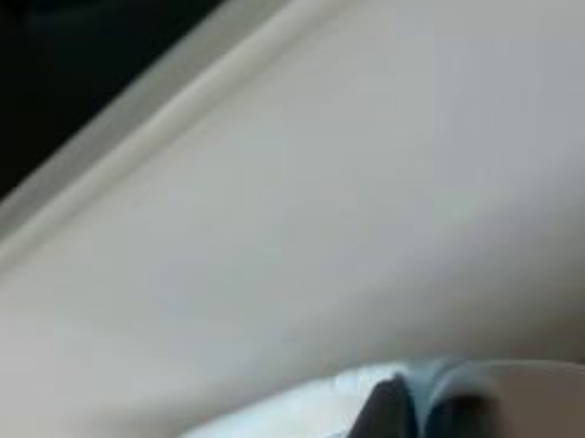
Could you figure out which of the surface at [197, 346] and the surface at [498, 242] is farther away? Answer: The surface at [197, 346].
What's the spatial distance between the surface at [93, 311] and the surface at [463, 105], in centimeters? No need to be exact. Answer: They're about 37cm apart.
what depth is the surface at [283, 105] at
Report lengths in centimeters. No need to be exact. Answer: Close to 44cm.
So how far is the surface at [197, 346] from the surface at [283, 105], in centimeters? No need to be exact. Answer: 29cm
